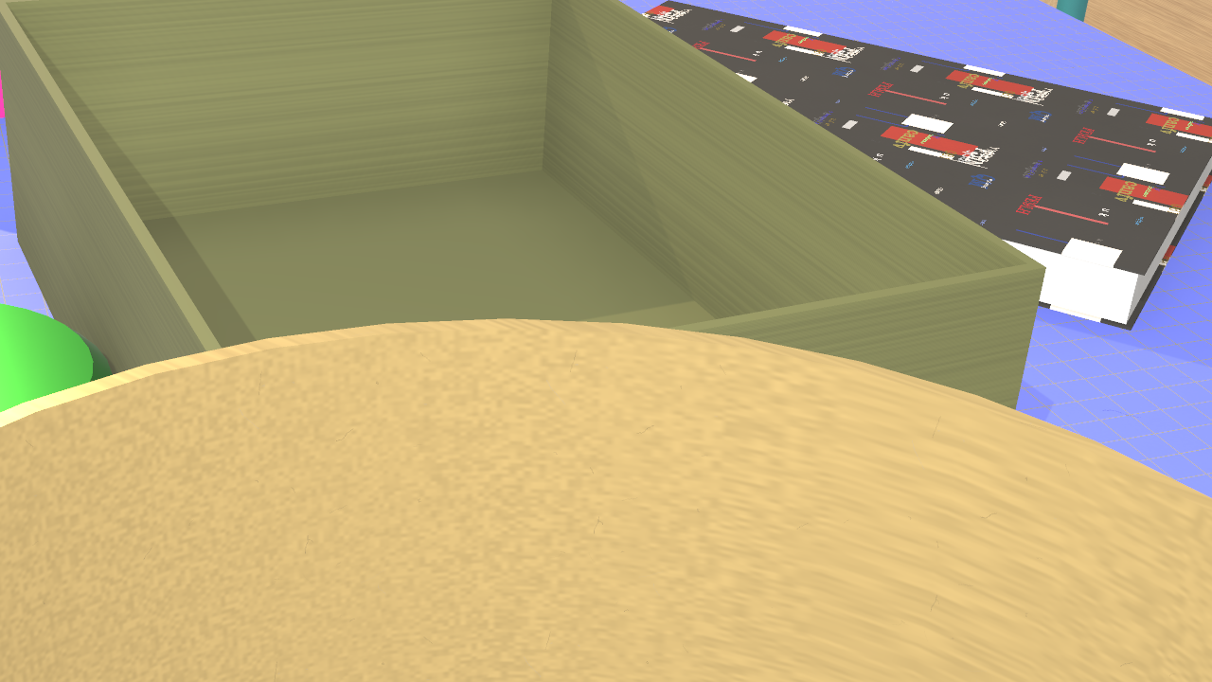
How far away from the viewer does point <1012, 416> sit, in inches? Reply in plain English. I'd say 9.1 inches.
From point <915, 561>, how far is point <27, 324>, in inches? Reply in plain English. It's about 9.5 inches.
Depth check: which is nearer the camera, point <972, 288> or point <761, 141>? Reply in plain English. The nearer one is point <972, 288>.
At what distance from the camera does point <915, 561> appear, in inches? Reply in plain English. About 9.7 inches.
